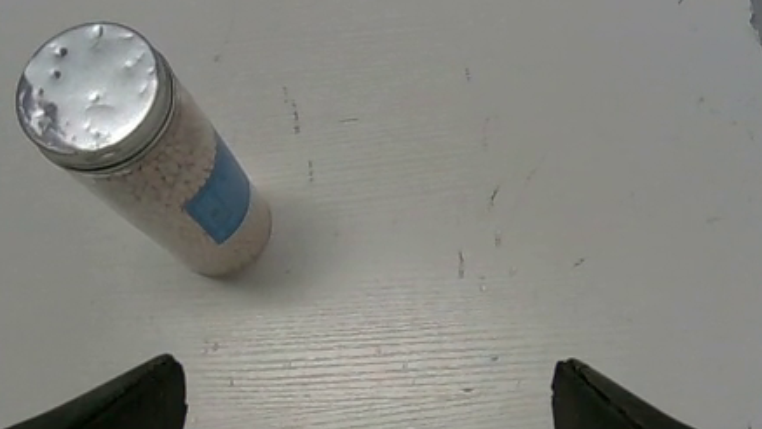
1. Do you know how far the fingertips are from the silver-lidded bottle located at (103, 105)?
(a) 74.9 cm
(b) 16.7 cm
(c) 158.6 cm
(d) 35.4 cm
(b)
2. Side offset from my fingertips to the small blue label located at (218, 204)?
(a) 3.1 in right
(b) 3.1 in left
(b)
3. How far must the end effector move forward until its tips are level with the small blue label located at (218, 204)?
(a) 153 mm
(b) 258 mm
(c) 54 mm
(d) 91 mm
(a)
